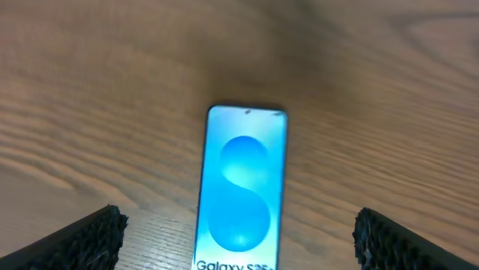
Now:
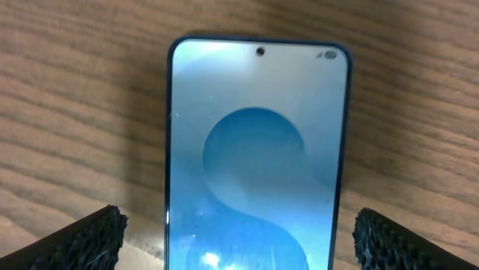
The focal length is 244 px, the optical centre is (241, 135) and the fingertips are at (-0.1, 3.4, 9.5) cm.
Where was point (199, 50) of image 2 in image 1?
[221, 111]
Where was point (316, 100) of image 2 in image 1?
[271, 133]
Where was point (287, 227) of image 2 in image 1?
[257, 194]
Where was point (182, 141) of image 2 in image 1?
[210, 151]
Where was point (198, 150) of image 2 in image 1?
[217, 155]
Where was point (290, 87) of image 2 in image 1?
[259, 127]
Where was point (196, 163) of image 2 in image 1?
[216, 161]
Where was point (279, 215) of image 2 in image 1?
[254, 186]
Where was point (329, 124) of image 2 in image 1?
[277, 143]
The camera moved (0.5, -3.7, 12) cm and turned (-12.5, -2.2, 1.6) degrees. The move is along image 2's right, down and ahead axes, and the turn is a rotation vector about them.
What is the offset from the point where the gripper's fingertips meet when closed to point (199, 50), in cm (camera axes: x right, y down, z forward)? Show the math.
Same point in image 1: (221, 111)
Lens distortion: small
Corrected for the turn = (221, 111) rotated by (12.5, 2.2, -1.6) degrees = (228, 56)
Parallax in x = 228 − 199 = 29 px
Pixels from centre = 228 − 241 = -13 px
Depth = (focal length × move right − pixels from centre × move ahead) / parallax = (244 × 0.5 − (-13) × 12) / 29 = (122 − (-156)) / 29 = 278 / 29 = 9.6 cm
Right of the camera = (x − centre x) × depth / focal length = (199 − 241) × 9.6 / 244 = -1.7 cm
Down from the camera = (y − centre y) × depth / focal length = (50 − 135) × 9.6 / 244 = -3.3 cm
Offset = (right, down, depth) − fingertips = (-1.7, -3.3, 9.6) − (-0.1, 3.4, 9.5) = (-1.6, -6.7, 0.1) cm
Between the fingers? no
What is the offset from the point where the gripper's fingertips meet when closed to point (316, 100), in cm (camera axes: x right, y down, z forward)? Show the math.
Same point in image 1: (271, 133)
Lens distortion: small
Corrected for the turn = (271, 133) rotated by (12.5, 2.2, -1.6) degrees = (281, 78)
Parallax in x = 281 − 316 = -35 px
Pixels from centre = 281 − 241 = 40 px
Depth = (focal length × move right − pixels from centre × move ahead) / parallax = (244 × 0.5 − 40 × 12) / (-35) = (122 − 480) / (-35) = -358 / (-35) = 10.2 cm
Right of the camera = (x − centre x) × depth / focal length = (316 − 241) × 10.2 / 244 = 3.1 cm
Down from the camera = (y − centre y) × depth / focal length = (100 − 135) × 10.2 / 244 = -1.5 cm
Offset = (right, down, depth) − fingertips = (3.1, -1.5, 10.2) − (-0.1, 3.4, 9.5) = (3.2, -4.9, 0.7) cm
Between the fingers? no
